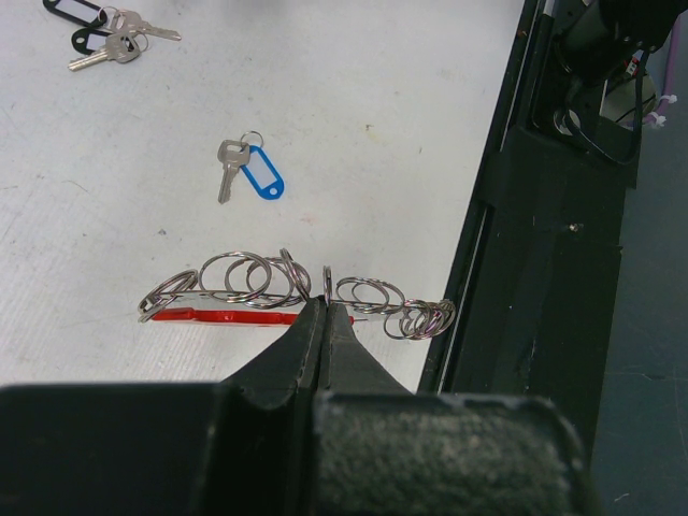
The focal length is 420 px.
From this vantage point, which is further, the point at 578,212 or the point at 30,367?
the point at 578,212

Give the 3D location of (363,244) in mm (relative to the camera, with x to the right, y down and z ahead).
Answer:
(18, -15, 340)

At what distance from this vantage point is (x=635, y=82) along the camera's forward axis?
43.9 centimetres

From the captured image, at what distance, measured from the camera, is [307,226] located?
0.33 m

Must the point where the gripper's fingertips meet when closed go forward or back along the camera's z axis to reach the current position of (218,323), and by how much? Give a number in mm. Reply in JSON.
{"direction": "forward", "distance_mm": 153}

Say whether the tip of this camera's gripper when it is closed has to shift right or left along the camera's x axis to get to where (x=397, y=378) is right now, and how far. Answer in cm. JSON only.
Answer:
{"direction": "right", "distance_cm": 4.7}

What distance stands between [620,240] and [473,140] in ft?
0.56

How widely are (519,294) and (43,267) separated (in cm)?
36.5

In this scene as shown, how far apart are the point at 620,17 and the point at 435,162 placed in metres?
0.19

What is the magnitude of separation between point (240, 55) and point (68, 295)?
23.2 cm

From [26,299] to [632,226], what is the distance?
0.51 metres

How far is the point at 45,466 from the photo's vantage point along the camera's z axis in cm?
3.0

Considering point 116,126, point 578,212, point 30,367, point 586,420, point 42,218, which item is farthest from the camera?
point 578,212

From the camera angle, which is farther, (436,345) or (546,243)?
(546,243)

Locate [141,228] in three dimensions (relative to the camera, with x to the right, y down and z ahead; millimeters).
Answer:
(-146, -25, 307)

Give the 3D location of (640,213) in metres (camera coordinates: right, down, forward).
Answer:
(0.291, -0.048, 0.407)

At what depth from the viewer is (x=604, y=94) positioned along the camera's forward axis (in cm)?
42.8

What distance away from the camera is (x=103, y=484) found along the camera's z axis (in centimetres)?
3.0

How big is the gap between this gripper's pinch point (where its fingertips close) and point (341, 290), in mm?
178

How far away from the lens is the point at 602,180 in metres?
0.41

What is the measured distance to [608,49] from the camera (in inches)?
14.84

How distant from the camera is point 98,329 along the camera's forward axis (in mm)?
286

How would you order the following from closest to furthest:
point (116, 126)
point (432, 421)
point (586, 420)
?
1. point (432, 421)
2. point (116, 126)
3. point (586, 420)

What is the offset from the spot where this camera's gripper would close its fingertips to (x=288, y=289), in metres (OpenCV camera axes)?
(-0.035, 0.003, 0.170)

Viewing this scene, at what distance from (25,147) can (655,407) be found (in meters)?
0.55

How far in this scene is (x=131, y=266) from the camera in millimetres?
300

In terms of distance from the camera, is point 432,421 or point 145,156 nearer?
point 432,421
